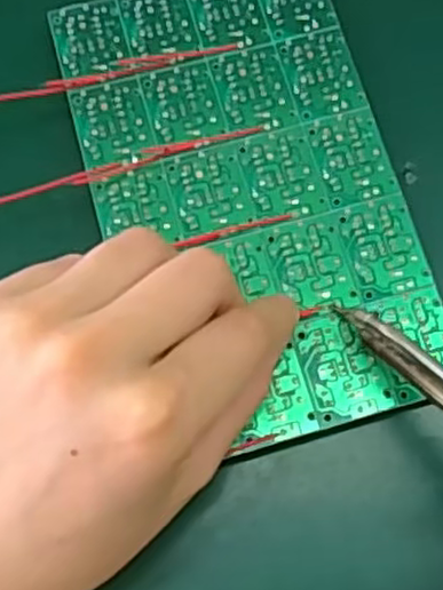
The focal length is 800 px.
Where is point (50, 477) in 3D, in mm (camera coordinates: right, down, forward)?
(-40, 43, 193)

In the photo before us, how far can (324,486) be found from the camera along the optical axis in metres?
0.26

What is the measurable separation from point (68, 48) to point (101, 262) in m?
0.12

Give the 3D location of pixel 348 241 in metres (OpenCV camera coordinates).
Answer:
(0.043, -0.018, 0.268)

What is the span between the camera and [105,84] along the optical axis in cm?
28.9

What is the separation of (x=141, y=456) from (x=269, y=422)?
7.4cm

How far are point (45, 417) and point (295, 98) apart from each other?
153 millimetres

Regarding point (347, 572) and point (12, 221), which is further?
point (12, 221)

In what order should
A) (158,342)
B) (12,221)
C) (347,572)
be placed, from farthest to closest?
(12,221), (347,572), (158,342)

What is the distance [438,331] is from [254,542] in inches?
3.55

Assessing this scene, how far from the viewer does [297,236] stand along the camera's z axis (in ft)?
0.88

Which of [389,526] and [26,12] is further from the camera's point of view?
[26,12]

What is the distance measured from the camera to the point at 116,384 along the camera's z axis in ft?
0.60

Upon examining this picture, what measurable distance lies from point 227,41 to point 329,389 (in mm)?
133

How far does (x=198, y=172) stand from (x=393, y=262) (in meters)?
0.07

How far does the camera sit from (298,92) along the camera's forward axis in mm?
285

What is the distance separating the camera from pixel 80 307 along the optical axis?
0.651 feet

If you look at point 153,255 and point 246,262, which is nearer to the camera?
point 153,255

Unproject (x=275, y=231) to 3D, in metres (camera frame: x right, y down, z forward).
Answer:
(0.019, -0.022, 0.270)

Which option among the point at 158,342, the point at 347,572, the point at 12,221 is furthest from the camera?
the point at 12,221

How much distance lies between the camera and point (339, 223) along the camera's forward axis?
0.886 feet

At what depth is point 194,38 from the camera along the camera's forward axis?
0.963 feet

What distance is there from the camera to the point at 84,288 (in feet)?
0.67
